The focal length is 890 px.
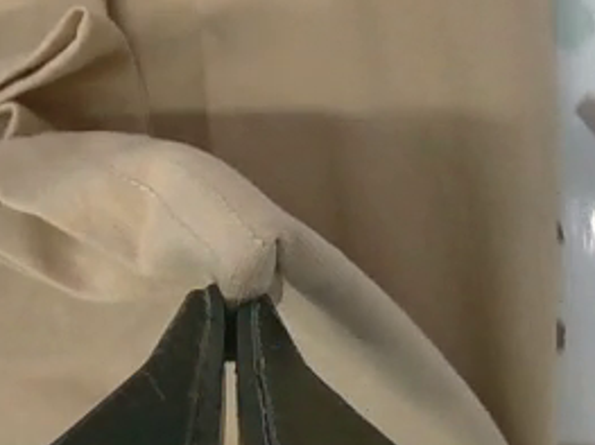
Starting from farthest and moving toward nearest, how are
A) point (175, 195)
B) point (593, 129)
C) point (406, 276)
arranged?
point (406, 276), point (593, 129), point (175, 195)

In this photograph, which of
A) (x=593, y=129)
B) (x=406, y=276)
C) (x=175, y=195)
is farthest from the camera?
(x=406, y=276)

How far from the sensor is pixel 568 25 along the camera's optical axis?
0.668 ft

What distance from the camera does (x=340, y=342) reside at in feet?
0.565

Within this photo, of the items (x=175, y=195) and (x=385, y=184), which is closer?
(x=175, y=195)

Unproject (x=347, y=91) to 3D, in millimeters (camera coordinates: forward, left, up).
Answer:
(222, -12, 33)

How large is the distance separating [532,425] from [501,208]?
0.186 feet

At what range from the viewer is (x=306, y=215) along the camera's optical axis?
0.770 feet

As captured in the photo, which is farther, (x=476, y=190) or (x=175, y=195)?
(x=476, y=190)

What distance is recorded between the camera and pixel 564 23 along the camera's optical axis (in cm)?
20.4

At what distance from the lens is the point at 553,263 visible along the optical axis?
8.51 inches

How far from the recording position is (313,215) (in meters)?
0.234

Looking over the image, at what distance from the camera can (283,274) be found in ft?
0.505

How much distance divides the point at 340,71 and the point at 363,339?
7.6 centimetres

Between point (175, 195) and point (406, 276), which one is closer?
point (175, 195)

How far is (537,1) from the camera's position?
0.201 meters

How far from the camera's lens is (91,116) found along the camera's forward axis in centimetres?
23.2

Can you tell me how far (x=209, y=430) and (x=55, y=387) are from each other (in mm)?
205

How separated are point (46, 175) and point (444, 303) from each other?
0.106 metres

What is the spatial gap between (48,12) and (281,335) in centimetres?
16.4

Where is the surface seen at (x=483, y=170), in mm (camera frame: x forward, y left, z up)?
(215, -44, 12)

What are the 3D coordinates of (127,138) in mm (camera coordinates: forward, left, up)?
(173, 33, 16)
